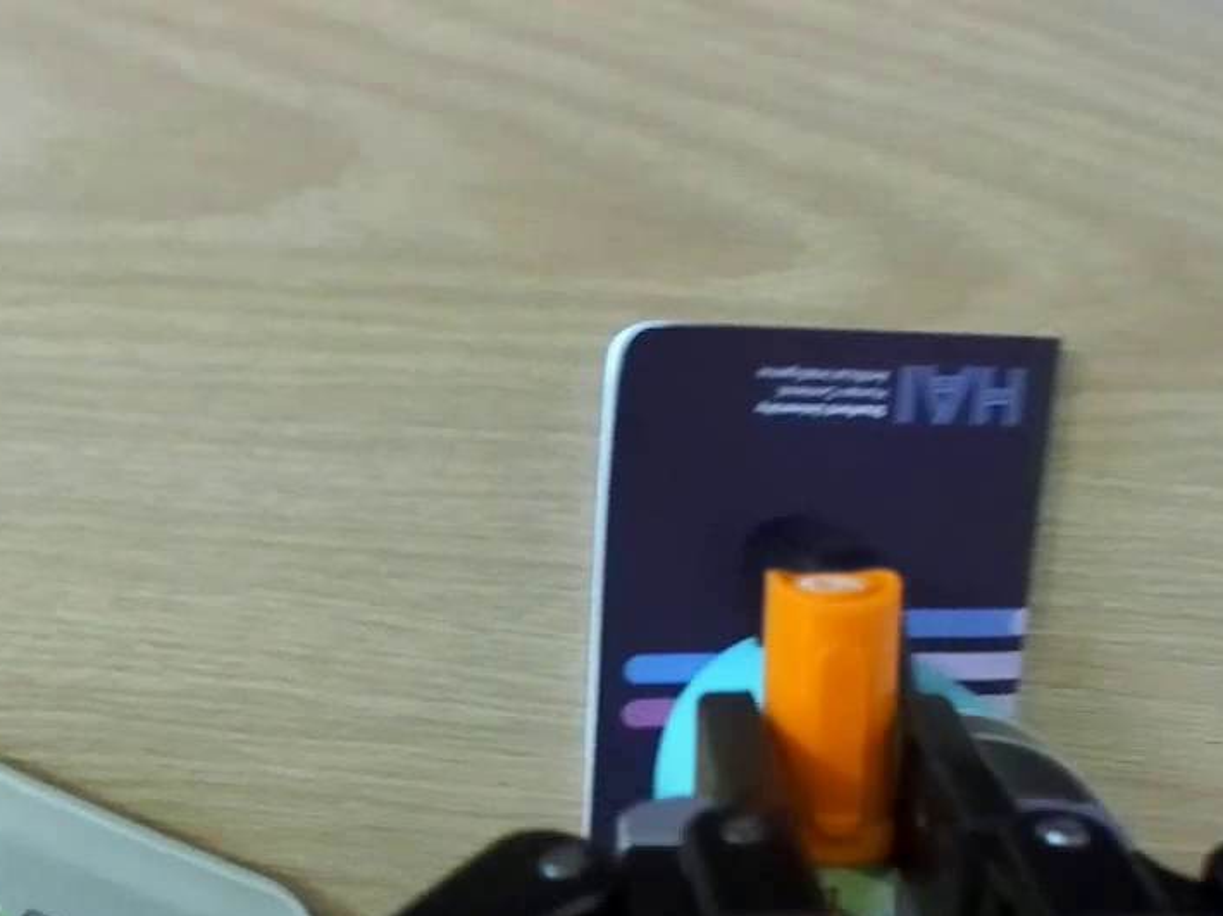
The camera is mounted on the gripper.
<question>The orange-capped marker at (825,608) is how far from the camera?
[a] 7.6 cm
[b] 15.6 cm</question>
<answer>[b] 15.6 cm</answer>
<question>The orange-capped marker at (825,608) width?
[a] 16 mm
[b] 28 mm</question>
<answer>[a] 16 mm</answer>
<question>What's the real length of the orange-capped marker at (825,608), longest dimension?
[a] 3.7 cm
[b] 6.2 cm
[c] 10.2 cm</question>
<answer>[a] 3.7 cm</answer>
